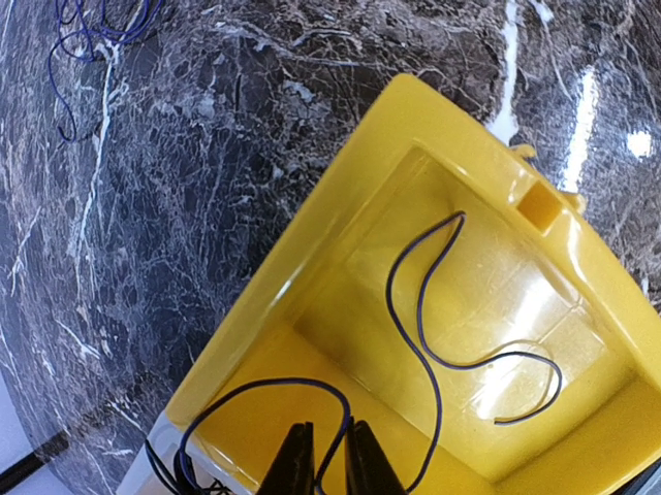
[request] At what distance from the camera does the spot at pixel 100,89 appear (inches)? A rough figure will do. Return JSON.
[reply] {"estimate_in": 7}
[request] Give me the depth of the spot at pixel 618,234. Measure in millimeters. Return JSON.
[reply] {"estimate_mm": 109}
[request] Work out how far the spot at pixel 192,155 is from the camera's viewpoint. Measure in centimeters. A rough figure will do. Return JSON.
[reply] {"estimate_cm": 17}
